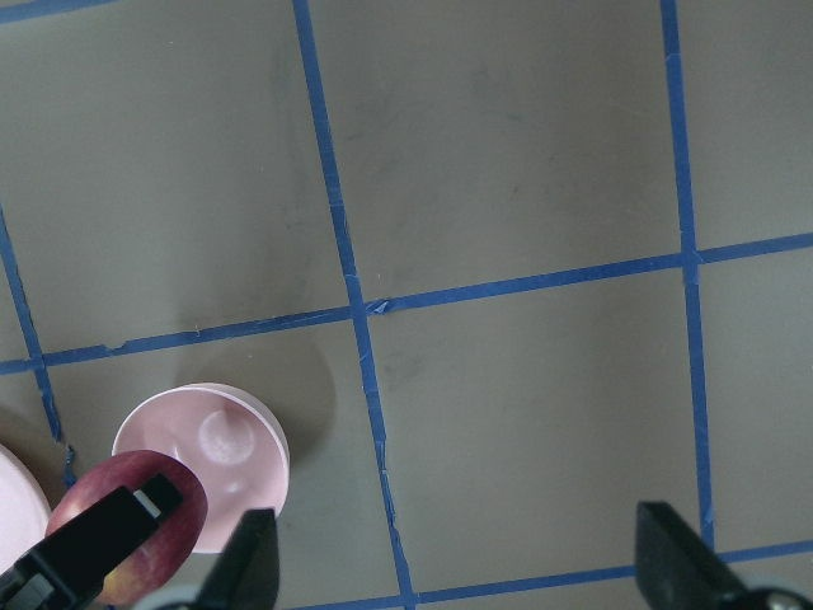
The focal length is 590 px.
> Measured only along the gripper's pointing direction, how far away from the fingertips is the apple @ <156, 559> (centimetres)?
12.8 cm more.
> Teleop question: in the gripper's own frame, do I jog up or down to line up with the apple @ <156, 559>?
The gripper should go down.
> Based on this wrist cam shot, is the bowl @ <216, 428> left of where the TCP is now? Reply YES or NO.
YES
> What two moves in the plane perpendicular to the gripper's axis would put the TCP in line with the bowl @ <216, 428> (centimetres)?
It's 15.9 cm to the left and 6.3 cm down in the gripper's frame.
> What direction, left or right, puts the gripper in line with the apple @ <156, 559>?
Left, I think.
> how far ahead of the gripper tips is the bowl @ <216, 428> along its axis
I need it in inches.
About 10.8 in.
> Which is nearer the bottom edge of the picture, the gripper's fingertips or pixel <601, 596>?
Pixel <601, 596> is nearer the bottom of the picture than the gripper's fingertips.
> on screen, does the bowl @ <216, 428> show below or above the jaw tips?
In the picture, the bowl @ <216, 428> is above the jaw tips.
